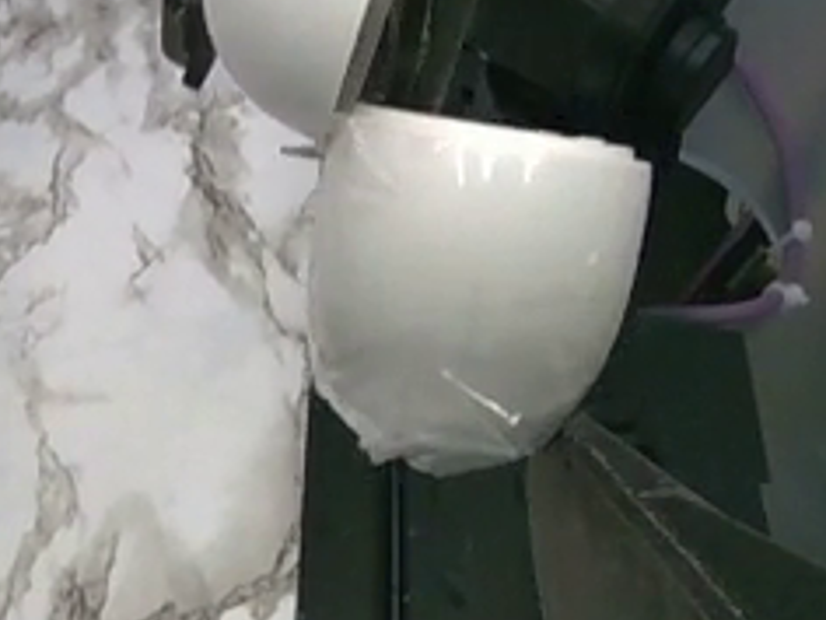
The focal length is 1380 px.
Q1. What's the actual width across the white cup @ 470,243?
A. 22 mm
B. 67 mm
C. 39 mm
A1. A

Q2. From where this photo was taken, how far away is the white cup @ 470,243?
A. 170 mm
B. 91 mm
A2. B

